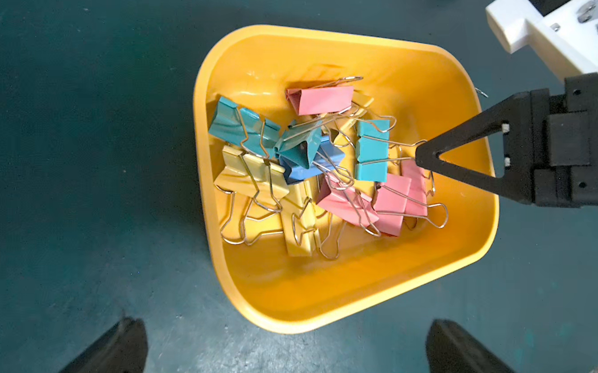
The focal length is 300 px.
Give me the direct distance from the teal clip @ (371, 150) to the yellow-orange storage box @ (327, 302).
approx. 0.128 meters

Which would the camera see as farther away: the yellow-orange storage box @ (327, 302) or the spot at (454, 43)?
the spot at (454, 43)

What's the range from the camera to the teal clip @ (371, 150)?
approx. 0.258 meters

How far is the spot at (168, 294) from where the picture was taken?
approx. 0.192 meters

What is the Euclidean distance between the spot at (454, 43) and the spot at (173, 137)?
approx. 0.339 meters

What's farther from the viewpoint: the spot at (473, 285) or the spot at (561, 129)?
the spot at (473, 285)

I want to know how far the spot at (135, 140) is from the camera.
approx. 0.189 meters

